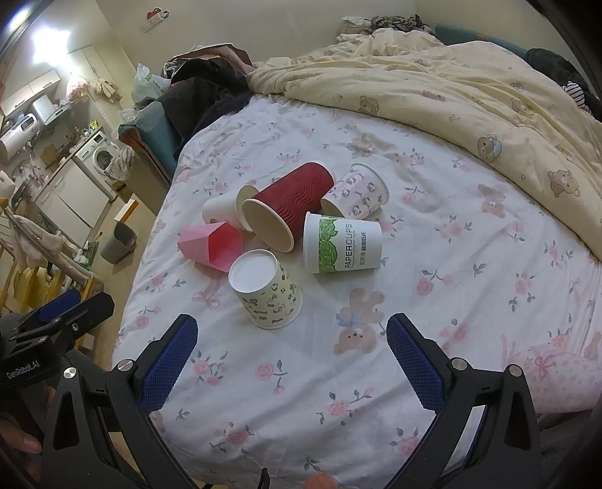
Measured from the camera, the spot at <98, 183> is 1.898 m away.
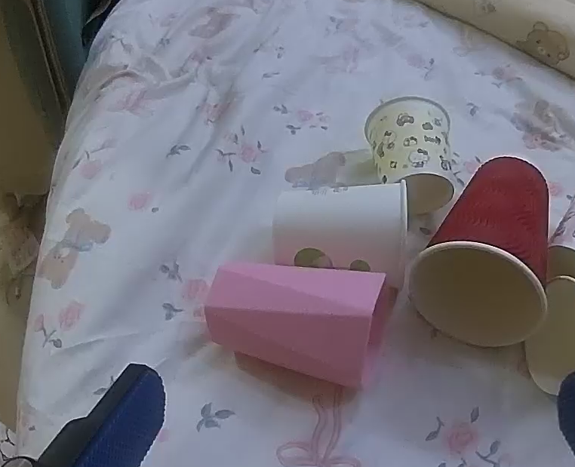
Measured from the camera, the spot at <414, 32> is 0.526 m away.
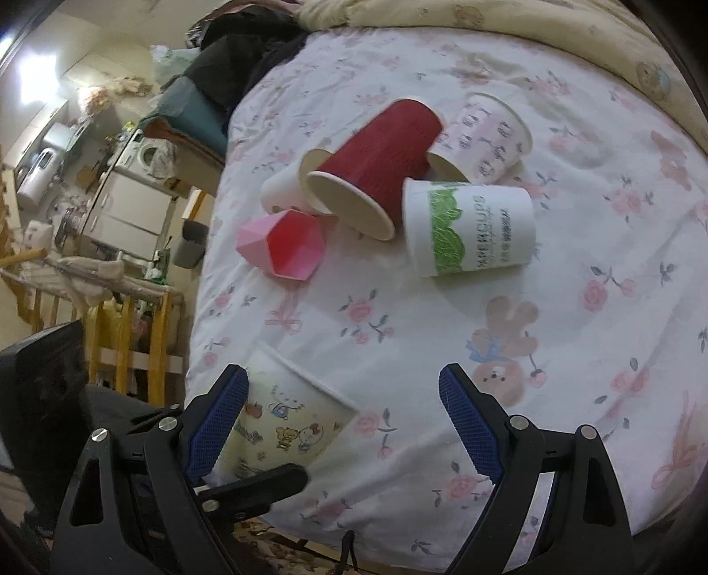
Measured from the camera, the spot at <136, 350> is 1.540 m away.
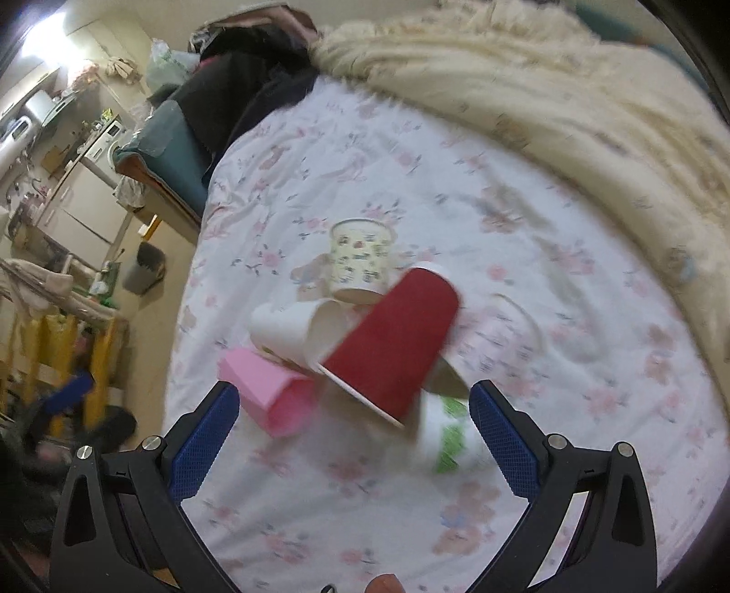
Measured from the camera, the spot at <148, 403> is 0.964 m away.
